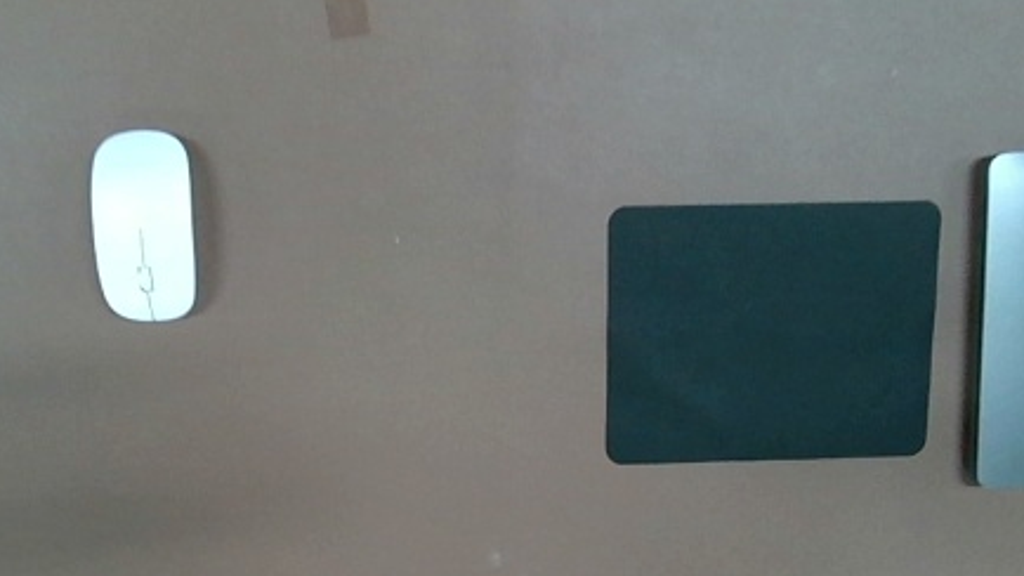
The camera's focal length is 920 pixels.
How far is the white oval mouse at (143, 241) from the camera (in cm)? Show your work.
True size ≈ 11.2 cm
Edge pixels: (143, 131), (143, 319)
Size in the image = 319 - 131 = 188 px
Depth = focal length · true size / size in the image = 920 · 11.2 / 188 = 54.8 cm
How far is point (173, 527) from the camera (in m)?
0.584
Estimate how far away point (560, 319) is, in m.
0.566
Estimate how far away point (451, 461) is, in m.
0.580
